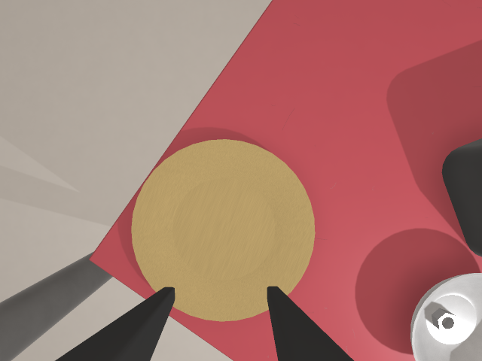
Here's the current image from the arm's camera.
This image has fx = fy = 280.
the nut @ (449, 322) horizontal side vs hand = Right.
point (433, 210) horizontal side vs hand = Right.
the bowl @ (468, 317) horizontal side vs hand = Right.
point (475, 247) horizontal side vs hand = Right.
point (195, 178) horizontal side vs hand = Left.
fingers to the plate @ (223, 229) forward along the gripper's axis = 24.8 cm.
